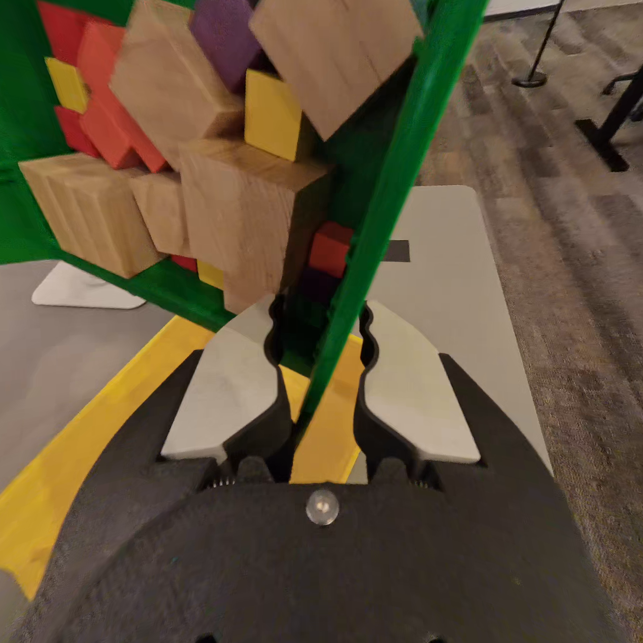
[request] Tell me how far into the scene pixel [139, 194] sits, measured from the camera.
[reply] ~137 millimetres
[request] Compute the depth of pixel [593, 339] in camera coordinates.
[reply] ~1012 millimetres
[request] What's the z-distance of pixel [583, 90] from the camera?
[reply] ~2016 millimetres
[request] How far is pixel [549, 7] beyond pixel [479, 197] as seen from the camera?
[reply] ~1401 millimetres
